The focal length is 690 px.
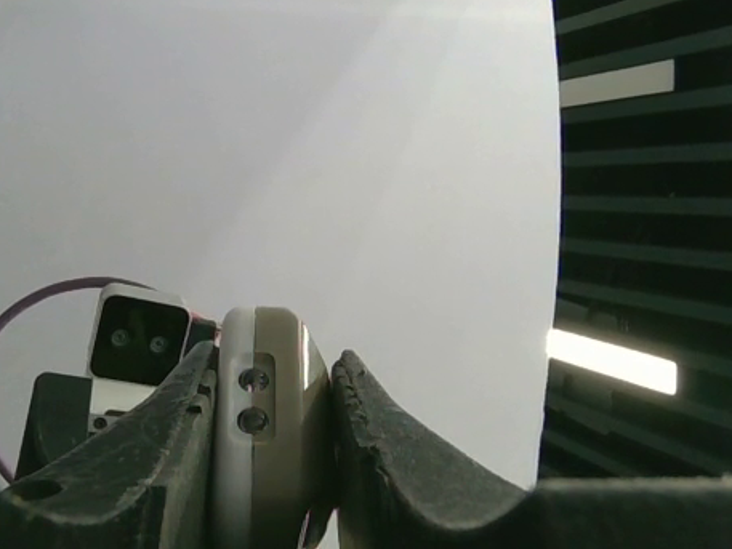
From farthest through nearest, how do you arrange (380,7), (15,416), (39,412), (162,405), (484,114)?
1. (484,114)
2. (380,7)
3. (15,416)
4. (39,412)
5. (162,405)

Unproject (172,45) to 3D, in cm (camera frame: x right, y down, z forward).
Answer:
(-20.6, -24.3, 71.5)

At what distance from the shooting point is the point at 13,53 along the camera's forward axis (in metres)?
0.649

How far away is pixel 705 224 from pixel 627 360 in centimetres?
51.9

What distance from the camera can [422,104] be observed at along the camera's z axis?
2.719 feet

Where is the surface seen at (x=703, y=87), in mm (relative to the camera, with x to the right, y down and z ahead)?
(916, -512, 1998)

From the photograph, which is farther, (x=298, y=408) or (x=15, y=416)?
(x=15, y=416)

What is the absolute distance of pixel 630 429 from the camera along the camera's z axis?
246.4 cm

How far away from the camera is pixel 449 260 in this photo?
87.0 cm

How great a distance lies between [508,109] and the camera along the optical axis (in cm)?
87.1

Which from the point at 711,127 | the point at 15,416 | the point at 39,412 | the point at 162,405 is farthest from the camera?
the point at 711,127

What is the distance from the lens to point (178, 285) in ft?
2.431

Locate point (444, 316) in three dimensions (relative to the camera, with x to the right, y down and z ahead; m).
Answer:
(0.095, 0.052, 0.880)

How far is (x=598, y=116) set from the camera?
2.333 meters

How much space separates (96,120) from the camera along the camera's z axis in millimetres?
690

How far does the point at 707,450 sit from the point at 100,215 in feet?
6.809

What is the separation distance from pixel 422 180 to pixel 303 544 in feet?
2.457

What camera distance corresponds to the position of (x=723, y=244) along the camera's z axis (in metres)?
2.056

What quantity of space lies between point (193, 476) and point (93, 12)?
0.699 m

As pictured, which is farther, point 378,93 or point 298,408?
point 378,93

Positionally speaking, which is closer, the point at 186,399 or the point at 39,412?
the point at 186,399

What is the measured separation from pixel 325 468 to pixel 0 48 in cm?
68.4

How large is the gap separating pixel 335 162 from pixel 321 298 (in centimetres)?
15.8
